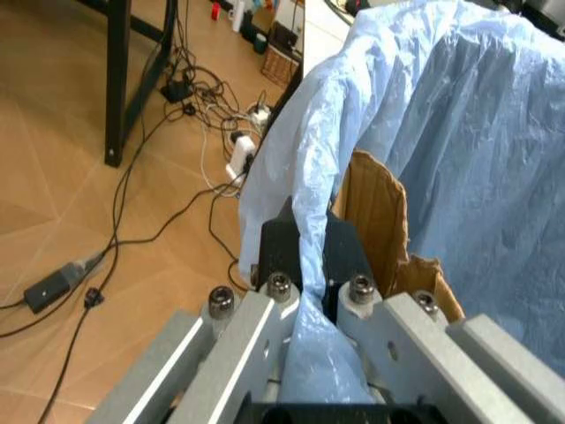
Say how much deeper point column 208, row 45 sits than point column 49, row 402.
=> 1.304 m.
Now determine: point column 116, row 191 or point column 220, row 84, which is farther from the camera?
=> Point column 220, row 84.
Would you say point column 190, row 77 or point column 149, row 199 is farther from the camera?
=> Point column 190, row 77.
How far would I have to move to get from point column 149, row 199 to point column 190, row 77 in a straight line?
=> 0.794 m.
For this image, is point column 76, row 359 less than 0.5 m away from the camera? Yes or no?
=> No.
